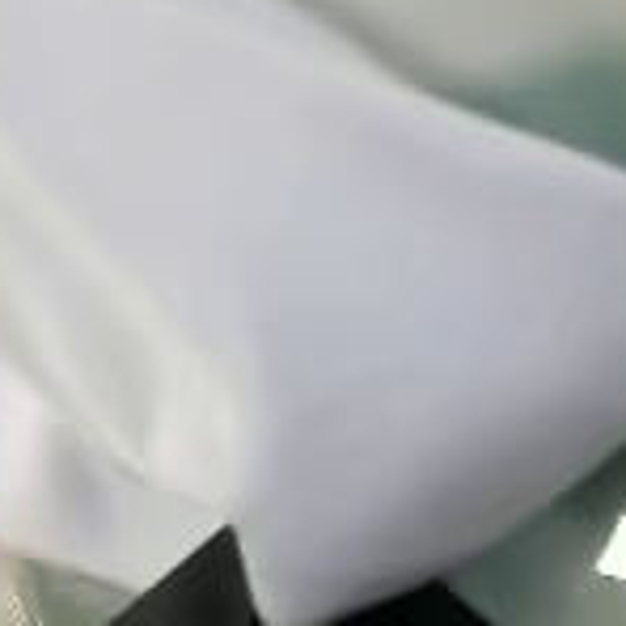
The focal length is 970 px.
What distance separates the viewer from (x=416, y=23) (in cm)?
14.1

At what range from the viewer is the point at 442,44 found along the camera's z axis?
0.456ft

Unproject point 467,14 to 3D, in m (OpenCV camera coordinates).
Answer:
(0.021, -0.040, 0.133)

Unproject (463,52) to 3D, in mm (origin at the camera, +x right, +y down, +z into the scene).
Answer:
(21, -36, 136)

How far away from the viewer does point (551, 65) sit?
127 mm

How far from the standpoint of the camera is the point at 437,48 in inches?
5.50

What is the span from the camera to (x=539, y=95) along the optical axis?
0.426ft

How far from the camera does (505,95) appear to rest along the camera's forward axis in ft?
0.440

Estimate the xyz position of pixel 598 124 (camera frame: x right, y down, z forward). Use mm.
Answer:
(36, -24, 125)

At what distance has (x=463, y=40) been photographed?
136 millimetres

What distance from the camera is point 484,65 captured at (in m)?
0.135

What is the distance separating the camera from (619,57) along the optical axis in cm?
11.9
